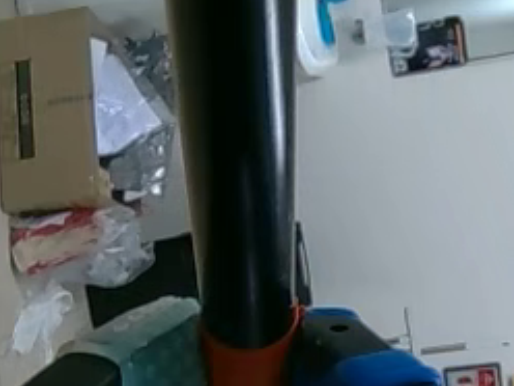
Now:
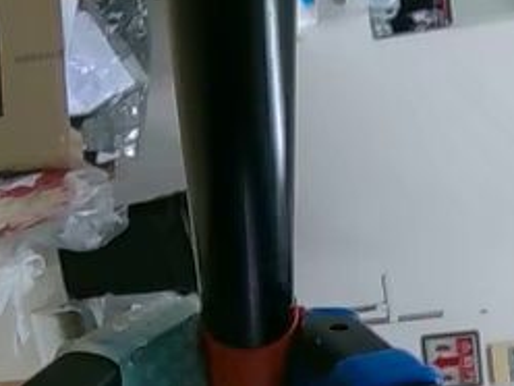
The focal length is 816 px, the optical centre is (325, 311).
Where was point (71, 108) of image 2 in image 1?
[100, 149]
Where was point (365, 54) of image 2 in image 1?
[384, 92]
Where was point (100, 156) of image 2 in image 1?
[127, 195]
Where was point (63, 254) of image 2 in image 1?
[90, 290]
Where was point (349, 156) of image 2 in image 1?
[369, 192]
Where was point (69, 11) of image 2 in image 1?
[98, 55]
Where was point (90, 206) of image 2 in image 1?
[117, 243]
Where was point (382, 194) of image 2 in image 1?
[402, 228]
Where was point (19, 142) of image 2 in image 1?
[50, 182]
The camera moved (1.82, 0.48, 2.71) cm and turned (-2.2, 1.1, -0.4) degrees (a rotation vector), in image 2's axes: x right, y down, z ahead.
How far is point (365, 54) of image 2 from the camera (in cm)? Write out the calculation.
In image 1: (384, 92)
Lens distortion: small
With the camera's turn undone = (384, 92) rotated by (2.2, -1.1, 0.4) degrees = (370, 59)
Disparity in x = 370 - 365 = 5 px, too small to triangulate
Depth ≈ 215.1 cm
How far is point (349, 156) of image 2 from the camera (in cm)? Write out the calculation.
In image 1: (369, 192)
Lens distortion: small
With the camera's turn undone = (369, 192) rotated by (2.2, -1.1, 0.4) degrees = (354, 160)
Disparity in x = 354 - 349 = 5 px, too small to triangulate
Depth ≈ 220.1 cm
